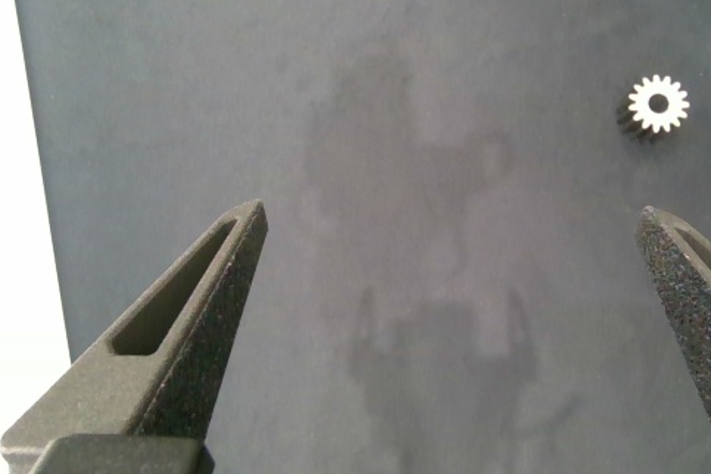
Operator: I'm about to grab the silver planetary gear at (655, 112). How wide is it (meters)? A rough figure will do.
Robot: about 0.04 meters
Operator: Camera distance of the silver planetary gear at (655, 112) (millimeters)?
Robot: about 336 millimeters
